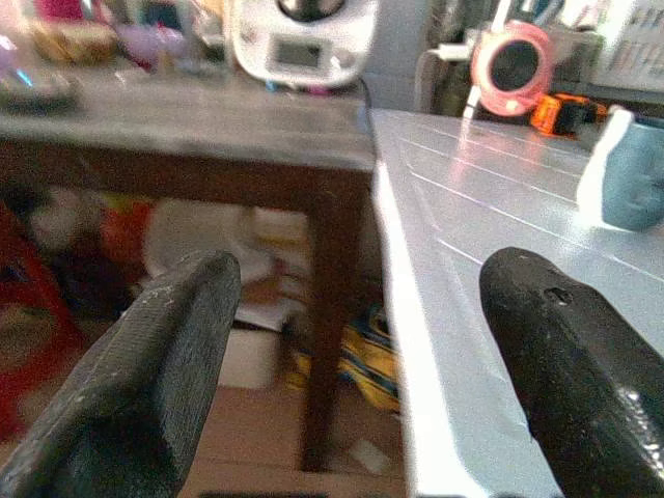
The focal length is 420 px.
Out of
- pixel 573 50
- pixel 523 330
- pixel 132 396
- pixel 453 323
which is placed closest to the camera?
pixel 132 396

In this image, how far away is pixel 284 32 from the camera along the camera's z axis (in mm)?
814

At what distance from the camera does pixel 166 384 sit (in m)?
0.062

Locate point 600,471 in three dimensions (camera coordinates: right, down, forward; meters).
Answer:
(0.038, 0.033, 0.061)

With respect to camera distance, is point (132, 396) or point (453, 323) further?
point (453, 323)

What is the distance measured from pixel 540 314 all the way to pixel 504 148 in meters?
0.592

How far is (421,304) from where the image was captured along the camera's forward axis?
242 mm

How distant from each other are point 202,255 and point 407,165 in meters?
0.419

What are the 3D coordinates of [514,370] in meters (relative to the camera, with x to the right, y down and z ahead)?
(0.036, 0.025, 0.085)

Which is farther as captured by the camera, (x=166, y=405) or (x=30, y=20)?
(x=30, y=20)

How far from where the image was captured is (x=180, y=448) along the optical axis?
68 millimetres

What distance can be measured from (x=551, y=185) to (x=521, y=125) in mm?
348

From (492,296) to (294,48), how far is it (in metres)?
0.823

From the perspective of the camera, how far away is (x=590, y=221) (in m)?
0.380

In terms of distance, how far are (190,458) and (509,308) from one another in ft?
0.221

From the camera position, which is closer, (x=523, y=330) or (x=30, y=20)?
(x=523, y=330)

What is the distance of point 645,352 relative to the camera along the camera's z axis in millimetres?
62

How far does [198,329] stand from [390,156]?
46.3 cm

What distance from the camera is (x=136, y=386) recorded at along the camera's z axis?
57 mm

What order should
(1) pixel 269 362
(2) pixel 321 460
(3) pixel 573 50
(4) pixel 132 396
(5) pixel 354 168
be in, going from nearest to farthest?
(4) pixel 132 396, (5) pixel 354 168, (3) pixel 573 50, (2) pixel 321 460, (1) pixel 269 362

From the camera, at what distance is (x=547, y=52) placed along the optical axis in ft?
2.274

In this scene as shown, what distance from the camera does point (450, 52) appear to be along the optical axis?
0.819 m

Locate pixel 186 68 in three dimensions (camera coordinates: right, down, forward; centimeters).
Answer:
(-31.9, -38.0, 88.0)
